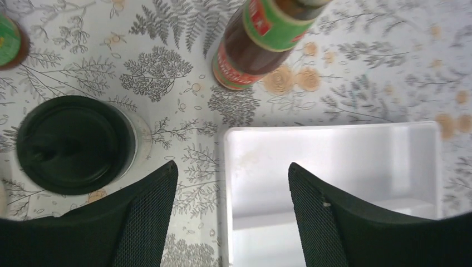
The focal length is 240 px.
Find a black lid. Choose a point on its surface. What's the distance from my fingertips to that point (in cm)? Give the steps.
Where the fingertips would meet: at (233, 166), depth ≈ 14.9 cm
Black lid: at (75, 143), depth ≈ 14.0 cm
Forward = object depth - fingertip depth = 14.0 - 14.9 = -0.9 cm
Right of the fingertips ≈ -9.3 cm
Down from the fingertips ≈ -1.5 cm
Straight-line distance = √(forward² + right² + down²) = √((-0.9)² + (-9.3)² + (-1.5)²) = 9.5 cm
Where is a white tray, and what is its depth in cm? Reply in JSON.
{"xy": [375, 159], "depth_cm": 31.6}
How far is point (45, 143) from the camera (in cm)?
13.6
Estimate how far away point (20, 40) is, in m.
0.21
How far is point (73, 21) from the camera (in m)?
0.24
